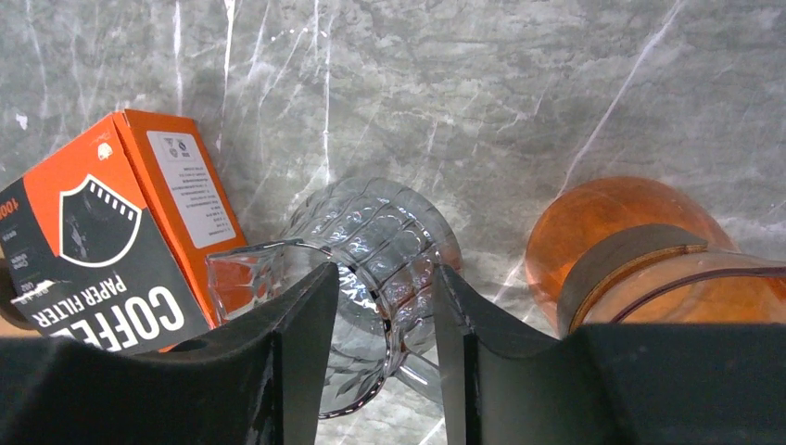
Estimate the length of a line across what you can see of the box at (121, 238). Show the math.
Actual size ≈ 14.7 cm
Edge pixels: (14, 285), (224, 194)
Apparent size = sqrt((224 - 14)^2 + (285 - 194)^2) = 229 px
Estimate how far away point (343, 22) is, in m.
0.227
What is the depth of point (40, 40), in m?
0.289
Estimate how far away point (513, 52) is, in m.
0.206
